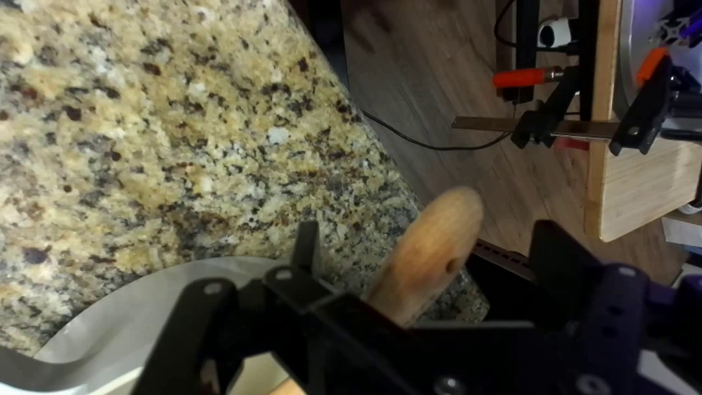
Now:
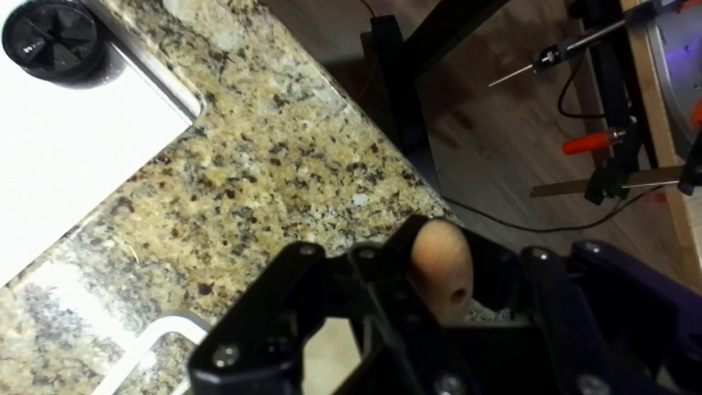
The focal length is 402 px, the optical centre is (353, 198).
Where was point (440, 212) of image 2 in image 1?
[376, 156]
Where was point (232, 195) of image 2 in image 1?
[77, 116]
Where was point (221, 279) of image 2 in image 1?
[64, 241]
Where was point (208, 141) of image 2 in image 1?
[25, 18]
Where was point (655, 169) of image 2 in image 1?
[587, 121]
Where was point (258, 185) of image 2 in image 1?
[123, 103]
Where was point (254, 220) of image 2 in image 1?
[117, 157]
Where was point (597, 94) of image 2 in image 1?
[514, 15]
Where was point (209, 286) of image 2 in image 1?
[43, 251]
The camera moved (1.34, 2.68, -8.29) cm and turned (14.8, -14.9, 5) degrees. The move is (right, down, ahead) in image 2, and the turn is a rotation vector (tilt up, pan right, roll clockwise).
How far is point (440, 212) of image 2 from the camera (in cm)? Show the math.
In image 1: (376, 156)
Lens distortion: small
With the camera's turn undone = (376, 156) rotated by (-14.8, 14.9, -5) degrees = (487, 255)
Shift in x = 487 - 440 = 47 px
Pixels from centre = 487 - 353 = 134 px
Depth = (focal length * move right - pixels from centre * move ahead) / shift = (402 * 1.34 - 134 * (-8.29)) / 47 = (538.68 - (-1110.86)) / 47 = 1649.54 / 47 = 35.1 cm
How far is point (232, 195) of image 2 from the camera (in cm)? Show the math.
In image 1: (77, 116)
Lens distortion: small
With the camera's turn undone = (77, 116) rotated by (-14.8, 14.9, -5) degrees = (211, 242)
Shift in y = 242 - 195 = 47 px
Pixels from centre = 242 - 198 = 44 px
Depth = (focal length * move down - pixels from centre * move ahead) / shift = (402 * 2.68 - 44 * (-8.29)) / 47 = (1077.36 - (-364.76)) / 47 = 1442.12 / 47 = 30.7 cm
